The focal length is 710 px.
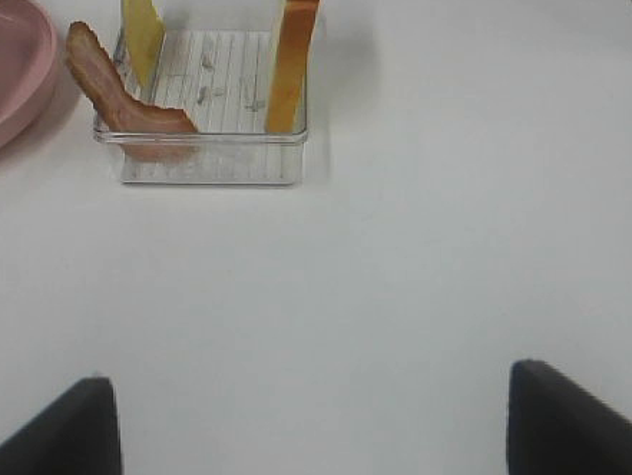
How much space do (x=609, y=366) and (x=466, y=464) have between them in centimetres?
10.1

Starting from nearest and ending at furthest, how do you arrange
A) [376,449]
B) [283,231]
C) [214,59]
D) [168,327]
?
[376,449] → [168,327] → [283,231] → [214,59]

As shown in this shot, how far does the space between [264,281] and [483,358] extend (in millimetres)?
131

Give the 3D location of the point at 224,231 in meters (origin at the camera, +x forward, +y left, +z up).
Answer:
(0.446, 0.057, 0.004)

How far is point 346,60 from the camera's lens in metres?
0.56

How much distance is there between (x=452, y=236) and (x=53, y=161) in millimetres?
269

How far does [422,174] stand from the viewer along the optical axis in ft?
1.58

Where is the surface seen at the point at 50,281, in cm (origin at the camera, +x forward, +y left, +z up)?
(41.8, 15.5, -2.6)

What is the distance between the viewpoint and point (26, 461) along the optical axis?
0.289 ft

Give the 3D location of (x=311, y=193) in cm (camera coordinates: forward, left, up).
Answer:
(46.8, 0.3, 2.9)

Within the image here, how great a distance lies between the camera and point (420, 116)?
517mm

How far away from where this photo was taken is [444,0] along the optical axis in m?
0.61

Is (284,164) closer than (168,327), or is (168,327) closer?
(168,327)

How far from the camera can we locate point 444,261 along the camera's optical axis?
1.423 ft

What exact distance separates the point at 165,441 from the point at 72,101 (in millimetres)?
278

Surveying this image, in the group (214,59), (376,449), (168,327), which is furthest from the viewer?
(214,59)

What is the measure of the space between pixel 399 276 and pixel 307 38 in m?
0.15

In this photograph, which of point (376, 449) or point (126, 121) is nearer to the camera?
point (376, 449)

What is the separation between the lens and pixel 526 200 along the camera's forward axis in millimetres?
468

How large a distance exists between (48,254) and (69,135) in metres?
0.11

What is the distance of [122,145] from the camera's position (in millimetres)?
437

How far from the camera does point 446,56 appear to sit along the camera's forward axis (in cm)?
56.2

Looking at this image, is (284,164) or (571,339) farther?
(284,164)
